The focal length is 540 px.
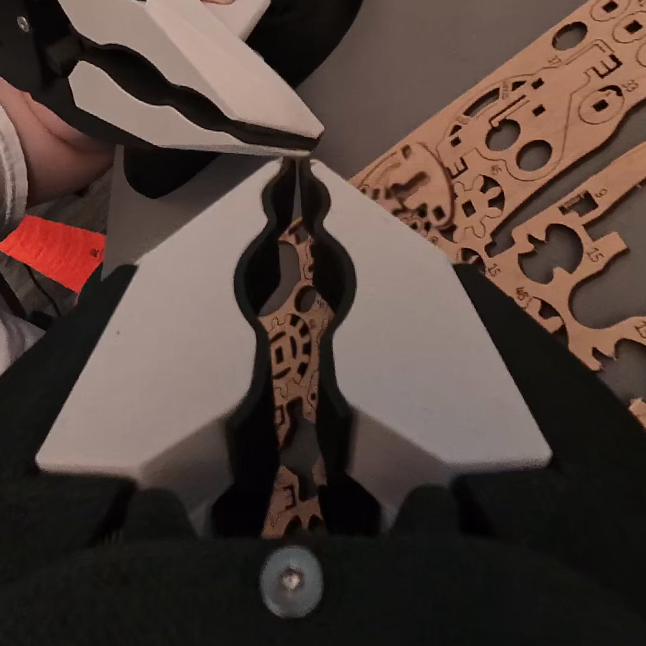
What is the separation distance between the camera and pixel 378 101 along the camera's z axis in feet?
0.66

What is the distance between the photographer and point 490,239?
0.15 m

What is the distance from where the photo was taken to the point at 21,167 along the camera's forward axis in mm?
384

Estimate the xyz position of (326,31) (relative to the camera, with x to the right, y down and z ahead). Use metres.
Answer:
(0.001, -0.134, 0.222)

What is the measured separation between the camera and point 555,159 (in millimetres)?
144

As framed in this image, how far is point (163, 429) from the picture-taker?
0.07 m

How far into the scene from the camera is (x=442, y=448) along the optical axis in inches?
2.80

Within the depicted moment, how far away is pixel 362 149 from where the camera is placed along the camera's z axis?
0.656 ft

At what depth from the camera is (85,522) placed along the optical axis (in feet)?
0.21

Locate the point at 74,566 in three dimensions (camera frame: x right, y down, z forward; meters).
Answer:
(-0.024, 0.022, 0.056)

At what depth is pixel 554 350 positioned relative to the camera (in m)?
0.08
